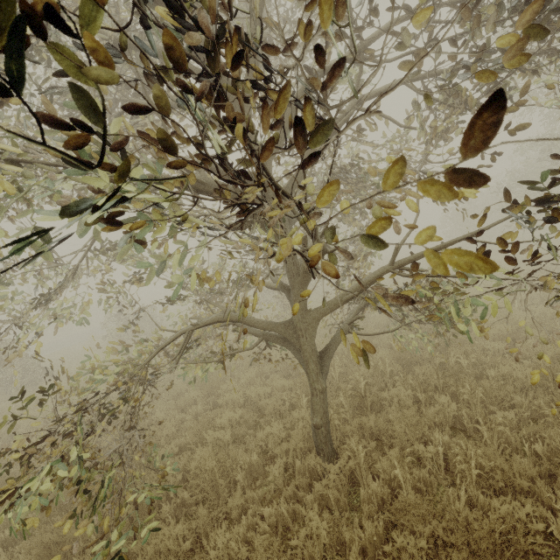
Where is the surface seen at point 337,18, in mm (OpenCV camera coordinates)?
(244, -1110, 1190)

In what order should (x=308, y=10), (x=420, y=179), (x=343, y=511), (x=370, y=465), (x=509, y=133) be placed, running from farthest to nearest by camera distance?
(x=370, y=465)
(x=343, y=511)
(x=509, y=133)
(x=308, y=10)
(x=420, y=179)

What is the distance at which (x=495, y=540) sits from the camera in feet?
9.11

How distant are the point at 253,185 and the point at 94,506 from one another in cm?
341

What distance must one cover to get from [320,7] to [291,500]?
4844mm

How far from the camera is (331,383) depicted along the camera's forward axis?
6641 mm

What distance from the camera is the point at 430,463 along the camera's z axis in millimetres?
4023

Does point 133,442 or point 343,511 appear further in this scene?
point 133,442

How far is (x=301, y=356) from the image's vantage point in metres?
4.23

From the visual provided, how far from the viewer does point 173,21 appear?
980 millimetres

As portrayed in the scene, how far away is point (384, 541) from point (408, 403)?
233 centimetres

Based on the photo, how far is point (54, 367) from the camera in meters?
15.2

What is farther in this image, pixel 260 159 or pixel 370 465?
pixel 370 465

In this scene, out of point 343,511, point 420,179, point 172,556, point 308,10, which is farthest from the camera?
point 343,511

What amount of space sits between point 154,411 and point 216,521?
15.3ft

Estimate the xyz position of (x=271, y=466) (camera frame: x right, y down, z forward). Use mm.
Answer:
(-127, 2854, 4277)

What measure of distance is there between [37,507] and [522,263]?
1763cm

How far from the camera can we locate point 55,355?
17.8 m

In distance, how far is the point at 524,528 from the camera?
312 centimetres

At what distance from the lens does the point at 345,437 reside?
15.6 ft

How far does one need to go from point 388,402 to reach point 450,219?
22.5 m

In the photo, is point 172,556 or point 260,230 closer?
point 260,230

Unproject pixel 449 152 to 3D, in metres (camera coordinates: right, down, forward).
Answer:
(2.10, -1.58, 3.48)
